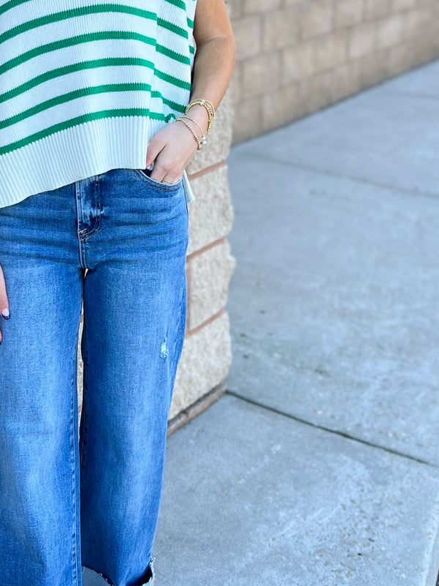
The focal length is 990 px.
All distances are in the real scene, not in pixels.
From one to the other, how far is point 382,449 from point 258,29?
12.0 feet

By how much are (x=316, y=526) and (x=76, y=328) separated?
123 cm

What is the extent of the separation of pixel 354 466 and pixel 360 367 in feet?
2.06

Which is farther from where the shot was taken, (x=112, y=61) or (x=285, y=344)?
(x=285, y=344)

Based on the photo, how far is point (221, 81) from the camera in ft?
6.62

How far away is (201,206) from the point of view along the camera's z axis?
3099 mm

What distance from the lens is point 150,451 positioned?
2068 mm

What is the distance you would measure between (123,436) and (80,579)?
0.29m

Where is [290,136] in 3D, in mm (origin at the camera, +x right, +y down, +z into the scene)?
(465, -1024, 6543)

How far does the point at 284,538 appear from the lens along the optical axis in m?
2.84

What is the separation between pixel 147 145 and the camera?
1.82 m

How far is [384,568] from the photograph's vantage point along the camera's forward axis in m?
2.76

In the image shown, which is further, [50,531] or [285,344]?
[285,344]

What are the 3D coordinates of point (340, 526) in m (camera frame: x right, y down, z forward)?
(0.32, 0.62, 2.90)

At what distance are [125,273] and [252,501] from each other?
50.8 inches

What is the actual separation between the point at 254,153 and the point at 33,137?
442 centimetres

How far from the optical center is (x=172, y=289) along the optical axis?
1.95 m

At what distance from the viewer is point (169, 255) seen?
6.29ft

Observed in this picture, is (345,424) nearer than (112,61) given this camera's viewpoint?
No

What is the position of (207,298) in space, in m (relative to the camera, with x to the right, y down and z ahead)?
(-0.04, 0.02, 3.26)

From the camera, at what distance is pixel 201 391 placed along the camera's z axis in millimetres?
3379
